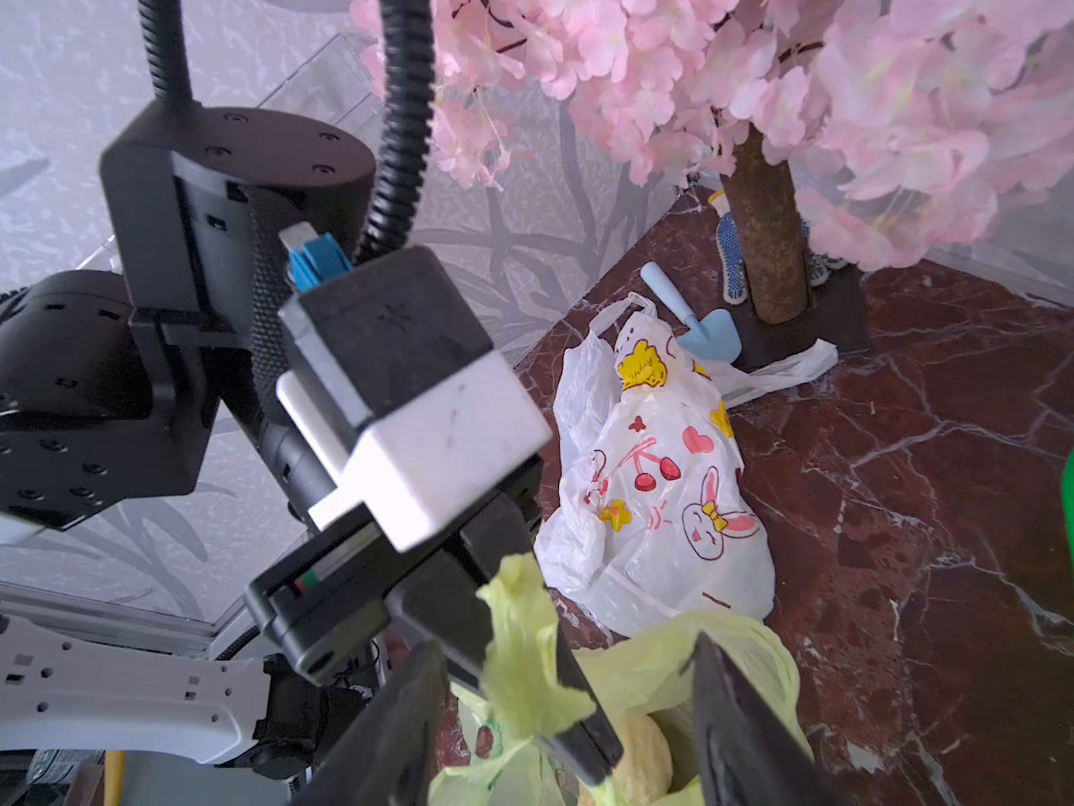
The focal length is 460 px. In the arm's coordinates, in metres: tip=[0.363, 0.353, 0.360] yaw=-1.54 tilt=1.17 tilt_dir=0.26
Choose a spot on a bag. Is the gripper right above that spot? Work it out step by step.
Bag: at (653, 547)
Going straight down, the gripper lands at: (788, 744)
Gap right in the picture: about -0.077 m
Gap up in the picture: about 0.140 m
Picture right, in the arm's axes = (cos(yaw), sin(yaw)) = (cos(-1.54), sin(-1.54)) = (0.031, -1.000)
Picture up, in the arm's axes = (-sin(yaw), cos(yaw)) = (1.000, 0.031)
Move = gap right * picture right + gap up * picture up = -0.077 * (0.031, -1.000) + 0.140 * (1.000, 0.031) = (0.138, 0.081) m
New position = tip + move = (0.363, 0.353) + (0.138, 0.081) = (0.501, 0.434) m
Length of the move = sqrt(0.138^2 + 0.081^2) = 0.160 m
Lined up (within 0.02 m)? 0.160 >= 0.02, so no
